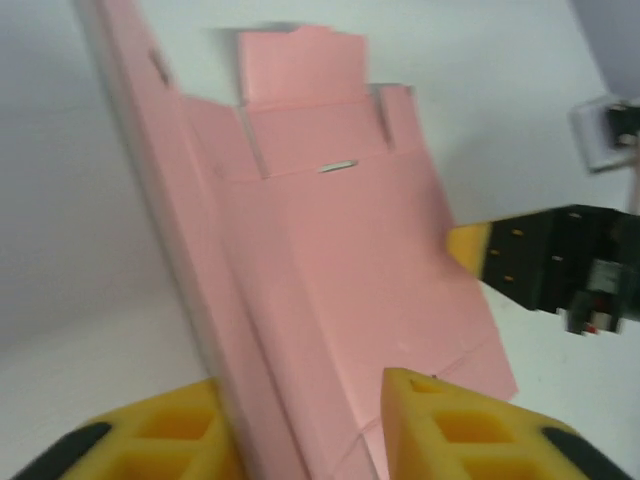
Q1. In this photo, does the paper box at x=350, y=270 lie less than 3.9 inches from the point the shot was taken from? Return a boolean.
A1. false

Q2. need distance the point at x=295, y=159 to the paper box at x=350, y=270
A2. around 2.9 inches

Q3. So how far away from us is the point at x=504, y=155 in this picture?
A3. around 13.4 inches

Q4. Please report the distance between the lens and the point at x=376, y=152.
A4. around 10.4 inches

